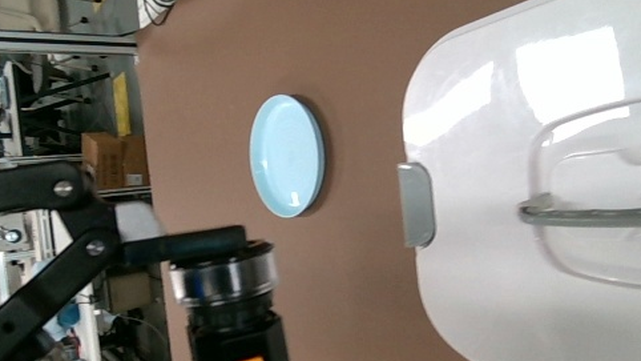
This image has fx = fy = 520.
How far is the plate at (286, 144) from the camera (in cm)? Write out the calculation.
True span ≈ 18.5 cm
Opposite edges: (287, 96), (287, 217)
Span in pixels = 217 - 96 = 121 px
Depth = focal length * true span / span in pixels = 520 * 18.5 / 121 = 79.5 cm
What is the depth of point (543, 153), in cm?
31.0
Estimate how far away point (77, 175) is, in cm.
14.9
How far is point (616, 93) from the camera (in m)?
0.27
